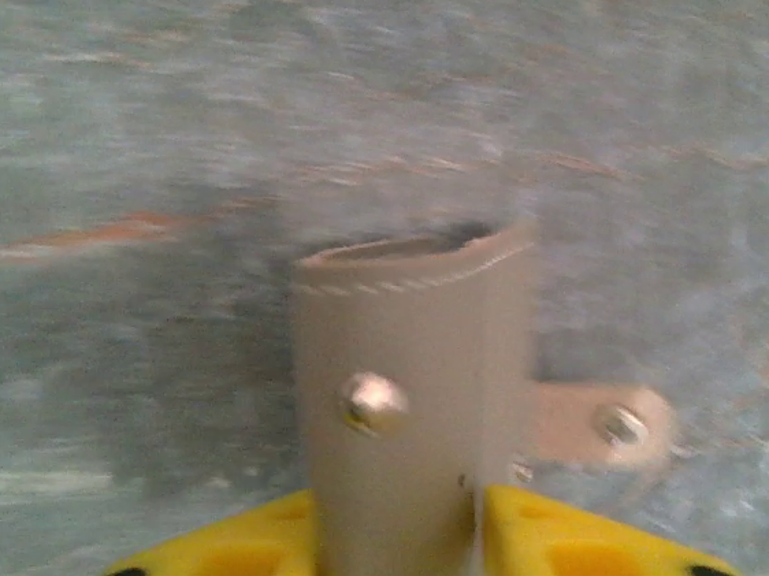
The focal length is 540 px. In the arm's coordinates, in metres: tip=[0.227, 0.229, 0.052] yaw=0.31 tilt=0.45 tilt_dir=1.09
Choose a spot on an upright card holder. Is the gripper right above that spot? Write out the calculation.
Upright card holder: at (411, 355)
Going straight down, the gripper lands at: (415, 510)
Offset right in the image: about -0.008 m
Offset up in the image: about 0.033 m
Image right, in the arm's axes = (cos(yaw), sin(yaw)) = (cos(0.31), sin(0.31)) = (0.952, 0.305)
Image up, in the arm's axes = (-sin(yaw), cos(yaw)) = (-0.305, 0.952)
Move = offset right * image right + offset up * image up = -0.008 * (0.952, 0.305) + 0.033 * (-0.305, 0.952) = (-0.018, 0.029) m
Goal = tip + move = (0.227, 0.229) + (-0.018, 0.029) = (0.209, 0.258) m
Length of the move = sqrt((-0.018)^2 + 0.029^2) = 0.034 m
Lined up (within 0.02 m)? 0.034 >= 0.02, so no
